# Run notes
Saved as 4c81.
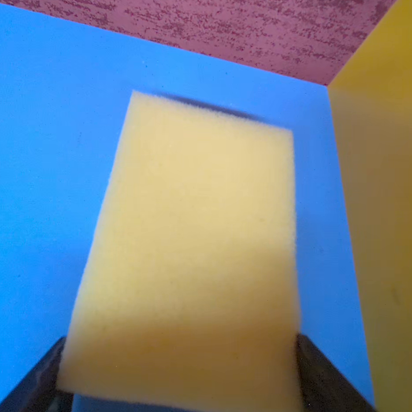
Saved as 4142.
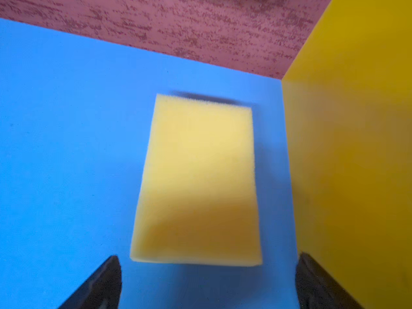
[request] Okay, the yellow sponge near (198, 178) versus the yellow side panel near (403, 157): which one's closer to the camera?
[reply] the yellow side panel
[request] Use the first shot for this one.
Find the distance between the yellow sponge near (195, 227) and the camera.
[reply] about 9.9 cm
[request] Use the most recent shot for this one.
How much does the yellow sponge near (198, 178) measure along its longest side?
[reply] about 9.9 cm
